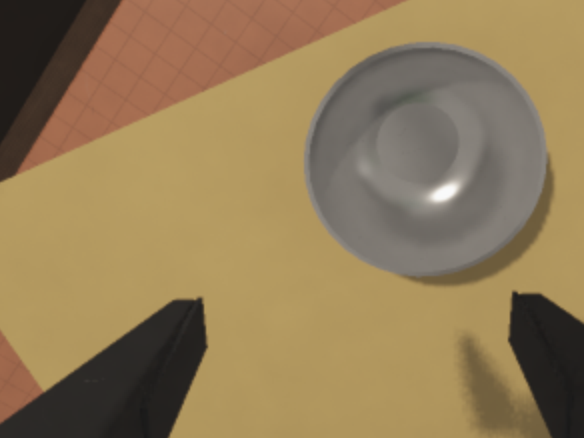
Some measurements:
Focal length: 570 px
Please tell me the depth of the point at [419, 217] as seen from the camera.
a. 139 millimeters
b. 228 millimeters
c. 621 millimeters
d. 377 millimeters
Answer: d
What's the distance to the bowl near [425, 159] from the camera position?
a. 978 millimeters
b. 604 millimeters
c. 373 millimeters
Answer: c
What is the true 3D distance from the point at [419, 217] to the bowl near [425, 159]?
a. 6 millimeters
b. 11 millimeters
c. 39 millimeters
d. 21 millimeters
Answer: c
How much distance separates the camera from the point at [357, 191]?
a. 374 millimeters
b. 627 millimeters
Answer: a
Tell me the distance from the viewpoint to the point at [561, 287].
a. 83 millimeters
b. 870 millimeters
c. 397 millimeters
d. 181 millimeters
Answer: c
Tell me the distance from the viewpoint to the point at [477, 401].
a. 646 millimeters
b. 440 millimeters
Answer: b
